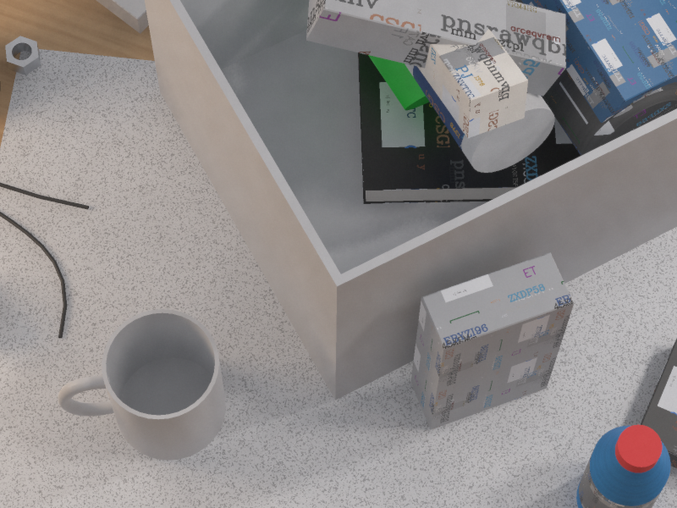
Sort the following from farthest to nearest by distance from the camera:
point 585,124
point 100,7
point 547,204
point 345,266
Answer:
point 100,7 → point 345,266 → point 585,124 → point 547,204

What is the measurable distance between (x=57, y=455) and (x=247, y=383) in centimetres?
15.2

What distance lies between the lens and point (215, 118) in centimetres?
131.7

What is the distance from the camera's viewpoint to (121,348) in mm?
1332

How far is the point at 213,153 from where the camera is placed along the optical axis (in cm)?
139.0

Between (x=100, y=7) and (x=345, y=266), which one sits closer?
(x=345, y=266)

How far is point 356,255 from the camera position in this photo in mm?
1432

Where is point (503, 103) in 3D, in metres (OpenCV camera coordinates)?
(0.113, -0.103, 1.257)

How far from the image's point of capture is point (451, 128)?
52.66 inches

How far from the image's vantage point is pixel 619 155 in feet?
4.08

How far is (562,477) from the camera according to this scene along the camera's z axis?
4.474 feet

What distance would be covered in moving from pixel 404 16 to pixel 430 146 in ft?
0.66

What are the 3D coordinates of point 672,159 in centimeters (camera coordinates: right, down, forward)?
(23.7, -6.7, 130.5)

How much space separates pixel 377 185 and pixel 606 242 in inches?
7.17

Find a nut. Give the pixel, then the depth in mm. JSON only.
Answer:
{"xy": [19, 47], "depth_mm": 1502}

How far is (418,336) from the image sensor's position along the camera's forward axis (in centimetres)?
129.8

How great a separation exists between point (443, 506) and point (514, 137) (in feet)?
0.91

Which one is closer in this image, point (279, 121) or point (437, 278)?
point (437, 278)
